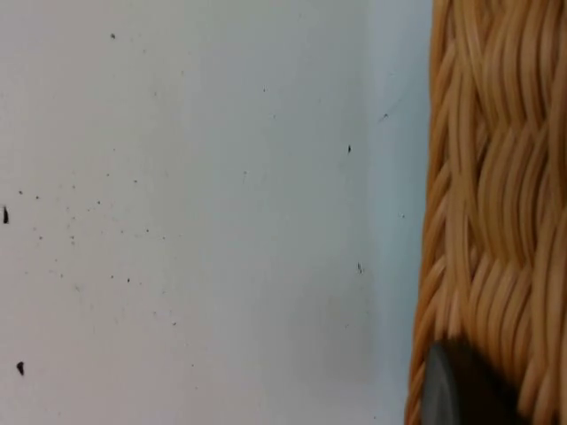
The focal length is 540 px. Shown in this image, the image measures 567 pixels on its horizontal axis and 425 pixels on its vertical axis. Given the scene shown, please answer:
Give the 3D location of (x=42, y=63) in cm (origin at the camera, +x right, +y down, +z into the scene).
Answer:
(-8.7, -5.7, 19.6)

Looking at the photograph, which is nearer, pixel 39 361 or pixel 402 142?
pixel 39 361

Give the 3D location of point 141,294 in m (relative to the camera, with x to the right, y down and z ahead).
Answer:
(-0.059, 0.029, 0.220)

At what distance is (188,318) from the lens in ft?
0.760

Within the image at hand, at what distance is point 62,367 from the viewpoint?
20.5cm

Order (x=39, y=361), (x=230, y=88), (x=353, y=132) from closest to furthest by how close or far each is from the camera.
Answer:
1. (x=39, y=361)
2. (x=230, y=88)
3. (x=353, y=132)

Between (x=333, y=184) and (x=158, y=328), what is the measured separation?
0.365 ft

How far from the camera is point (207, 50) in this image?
0.230 m

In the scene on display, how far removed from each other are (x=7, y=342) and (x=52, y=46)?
0.351 ft

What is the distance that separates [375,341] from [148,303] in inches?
5.40

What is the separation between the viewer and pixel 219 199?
0.776ft

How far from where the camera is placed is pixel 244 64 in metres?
0.240

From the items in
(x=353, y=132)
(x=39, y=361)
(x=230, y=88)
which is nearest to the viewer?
(x=39, y=361)

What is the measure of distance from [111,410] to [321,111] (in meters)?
0.163

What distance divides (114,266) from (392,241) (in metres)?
0.158

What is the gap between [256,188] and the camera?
0.811 feet

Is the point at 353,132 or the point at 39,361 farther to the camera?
the point at 353,132

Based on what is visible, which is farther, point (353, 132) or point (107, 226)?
point (353, 132)

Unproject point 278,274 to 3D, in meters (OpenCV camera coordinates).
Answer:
(-0.004, 0.025, 0.257)

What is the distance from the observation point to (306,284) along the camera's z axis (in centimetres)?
26.7

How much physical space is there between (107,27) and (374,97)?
14.5 cm

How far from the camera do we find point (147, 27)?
0.706 ft

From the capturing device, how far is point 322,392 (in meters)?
0.277
